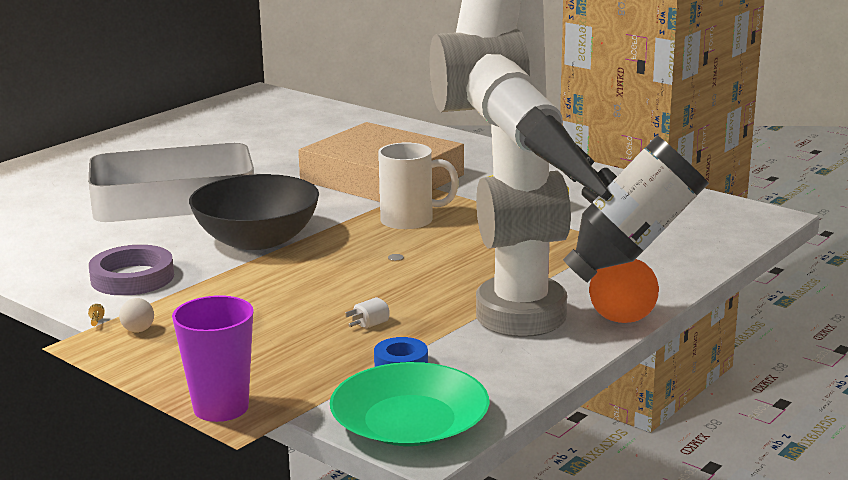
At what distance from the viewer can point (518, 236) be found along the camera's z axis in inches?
57.47

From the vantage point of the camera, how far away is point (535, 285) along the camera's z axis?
1.50 m

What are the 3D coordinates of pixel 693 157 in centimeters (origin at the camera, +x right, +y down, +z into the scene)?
(59.9, -18.3, 291.0)

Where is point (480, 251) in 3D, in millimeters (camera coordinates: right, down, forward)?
(74, 15, 1725)

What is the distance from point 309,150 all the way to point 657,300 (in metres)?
0.62

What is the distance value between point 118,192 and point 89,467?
754 mm

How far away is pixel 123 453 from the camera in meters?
2.44

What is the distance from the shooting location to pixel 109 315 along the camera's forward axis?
156.7 centimetres

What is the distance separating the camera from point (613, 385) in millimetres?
3110

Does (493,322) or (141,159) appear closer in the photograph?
(493,322)

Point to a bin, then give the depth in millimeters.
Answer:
[159, 169], 1974 millimeters

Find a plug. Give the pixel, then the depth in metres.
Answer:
[369,313], 1.511 metres

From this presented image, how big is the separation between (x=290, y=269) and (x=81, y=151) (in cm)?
61.4

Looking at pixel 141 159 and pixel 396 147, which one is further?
pixel 141 159

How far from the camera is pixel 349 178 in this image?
191.5 centimetres

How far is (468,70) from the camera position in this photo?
4.386ft

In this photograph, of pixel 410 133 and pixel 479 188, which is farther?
pixel 410 133

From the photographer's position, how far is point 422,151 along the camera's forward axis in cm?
181.8

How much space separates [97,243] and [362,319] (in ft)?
1.50
